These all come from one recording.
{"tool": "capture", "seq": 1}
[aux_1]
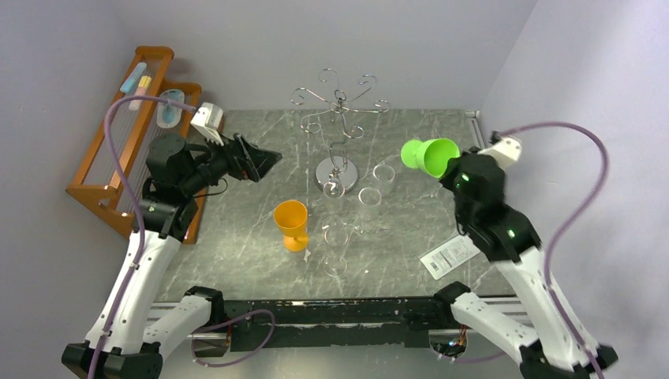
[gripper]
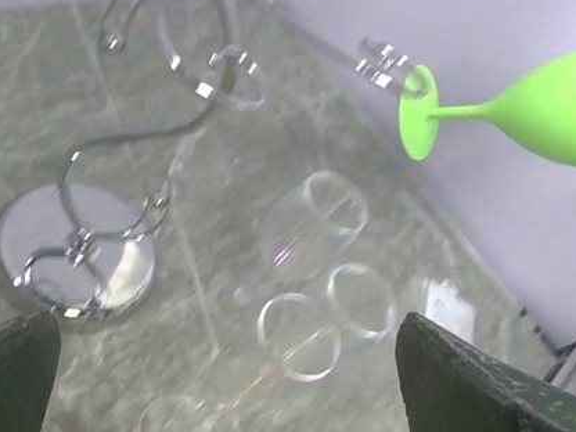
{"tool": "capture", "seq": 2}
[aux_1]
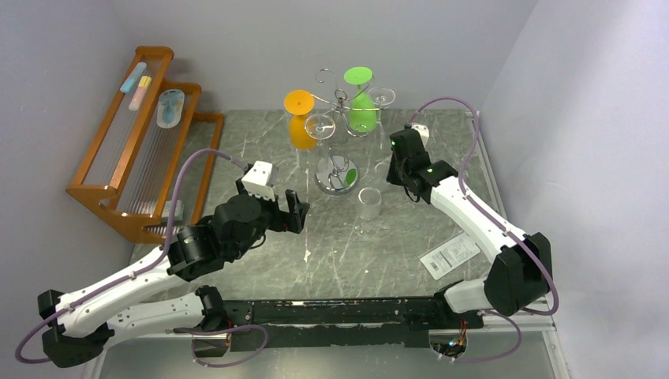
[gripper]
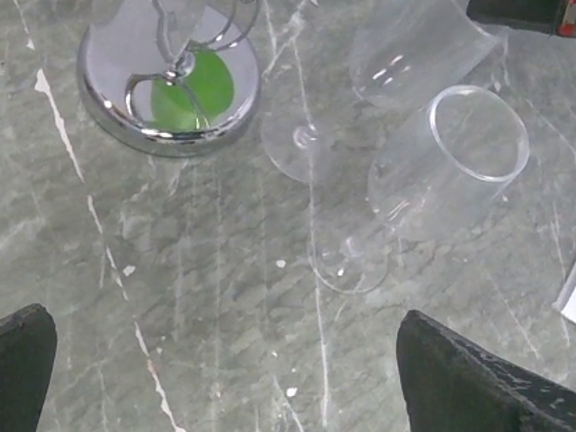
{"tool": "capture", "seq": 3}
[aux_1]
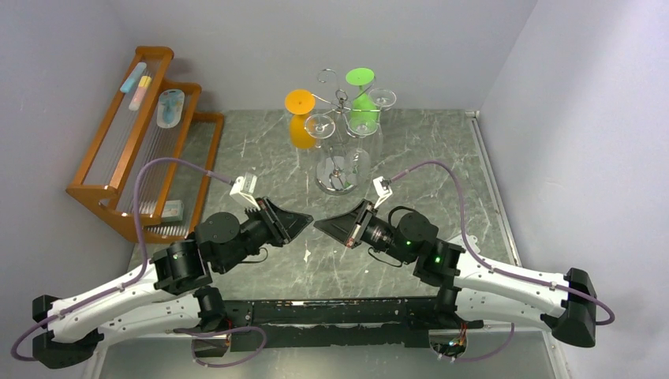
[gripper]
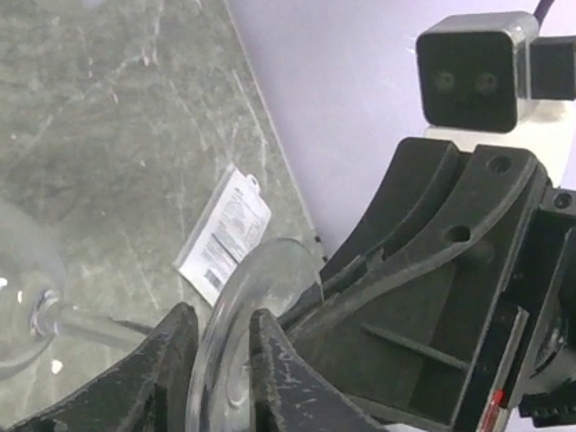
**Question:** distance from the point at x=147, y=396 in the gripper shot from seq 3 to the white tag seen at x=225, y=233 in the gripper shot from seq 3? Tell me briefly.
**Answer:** Roughly 54.2 centimeters.

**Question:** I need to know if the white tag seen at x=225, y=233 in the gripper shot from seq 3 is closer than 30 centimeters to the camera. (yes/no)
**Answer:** No.

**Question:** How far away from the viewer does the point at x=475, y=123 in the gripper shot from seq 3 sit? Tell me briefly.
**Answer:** That's 24.9 centimeters.

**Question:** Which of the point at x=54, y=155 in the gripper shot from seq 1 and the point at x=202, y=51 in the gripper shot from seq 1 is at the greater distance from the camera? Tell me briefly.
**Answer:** The point at x=202, y=51 in the gripper shot from seq 1 is deeper.

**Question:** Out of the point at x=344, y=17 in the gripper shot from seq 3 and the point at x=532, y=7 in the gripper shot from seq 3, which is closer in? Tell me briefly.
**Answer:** The point at x=532, y=7 in the gripper shot from seq 3, by the look of it.

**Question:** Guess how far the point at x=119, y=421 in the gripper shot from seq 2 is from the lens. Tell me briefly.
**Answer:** About 37.0 centimeters.

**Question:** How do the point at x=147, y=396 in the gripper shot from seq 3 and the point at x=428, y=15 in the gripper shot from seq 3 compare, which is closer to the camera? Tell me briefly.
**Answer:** That's the point at x=147, y=396 in the gripper shot from seq 3.

